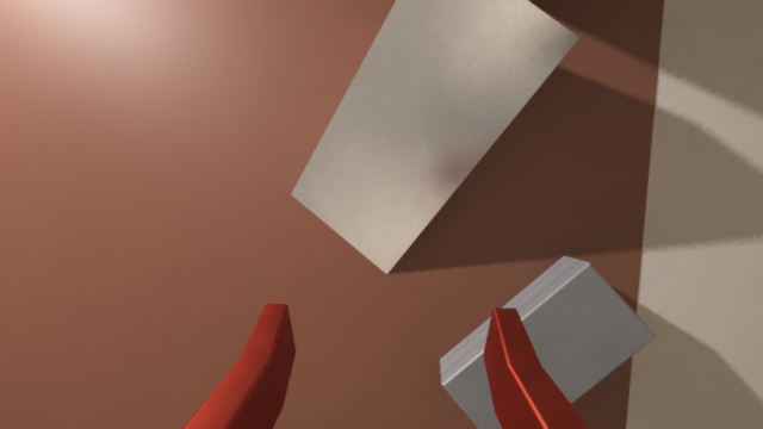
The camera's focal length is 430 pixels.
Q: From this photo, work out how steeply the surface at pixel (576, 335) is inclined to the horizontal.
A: 0°
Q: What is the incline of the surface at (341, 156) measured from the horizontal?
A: 28°
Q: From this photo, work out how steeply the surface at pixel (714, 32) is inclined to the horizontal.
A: 0°
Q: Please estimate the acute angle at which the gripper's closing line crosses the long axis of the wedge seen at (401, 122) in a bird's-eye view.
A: 52°
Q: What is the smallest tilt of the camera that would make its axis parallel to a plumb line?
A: 7°
